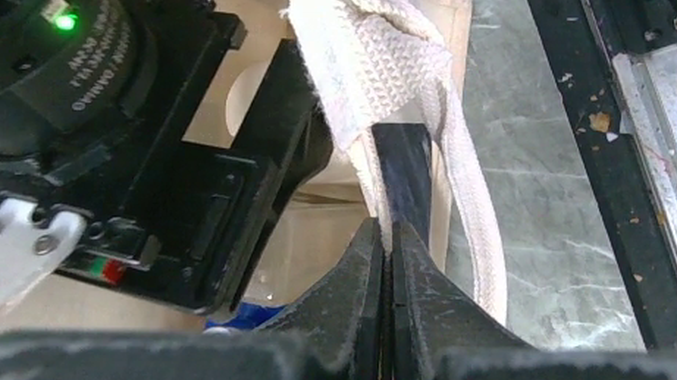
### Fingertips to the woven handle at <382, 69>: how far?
approx 4.2 cm

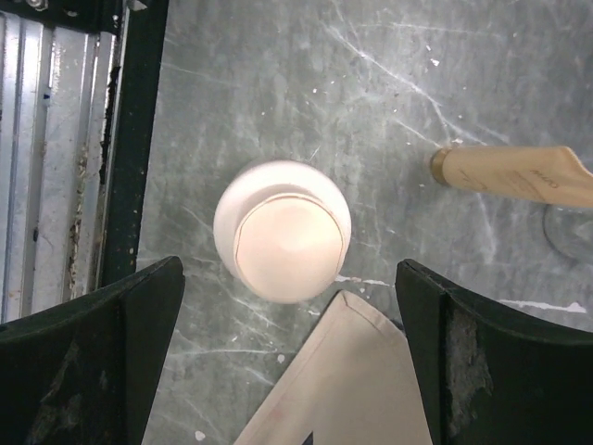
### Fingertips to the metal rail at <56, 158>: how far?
approx 23.1 cm

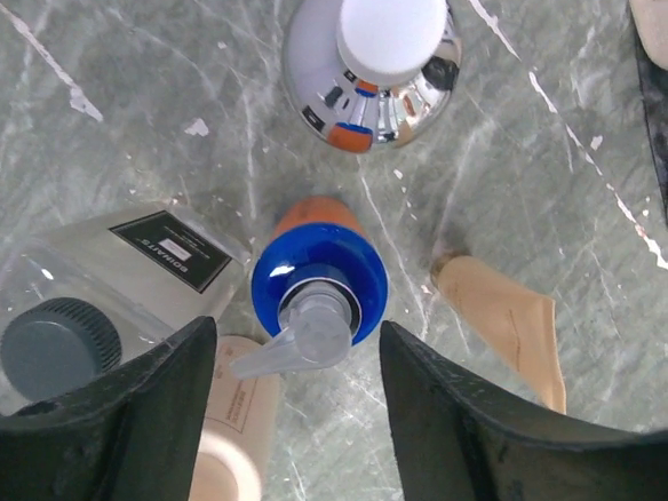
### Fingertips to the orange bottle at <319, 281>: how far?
approx 1.7 cm

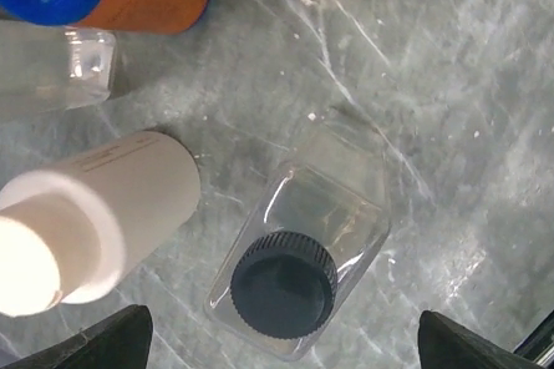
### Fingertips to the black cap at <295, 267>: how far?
approx 1.7 cm

